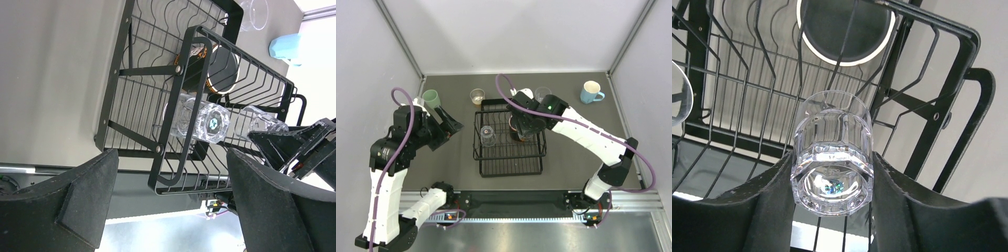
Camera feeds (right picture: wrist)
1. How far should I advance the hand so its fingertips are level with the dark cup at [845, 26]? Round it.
14 cm
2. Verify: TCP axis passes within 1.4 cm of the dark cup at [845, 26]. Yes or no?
No
